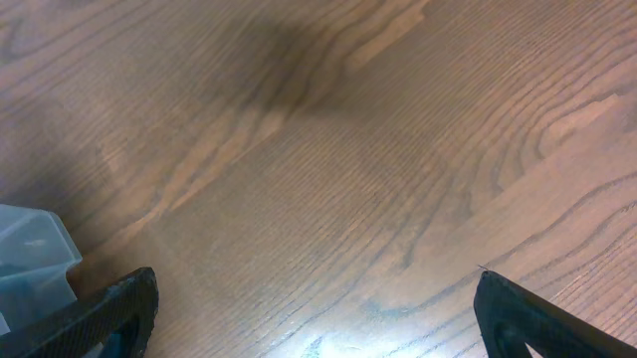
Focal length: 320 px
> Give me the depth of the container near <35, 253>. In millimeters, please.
~314 mm
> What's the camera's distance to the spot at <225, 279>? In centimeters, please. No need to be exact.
~31 cm
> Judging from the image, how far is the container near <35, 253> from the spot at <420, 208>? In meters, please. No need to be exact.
~0.38 m
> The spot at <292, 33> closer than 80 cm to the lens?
Yes
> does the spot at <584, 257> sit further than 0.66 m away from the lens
No
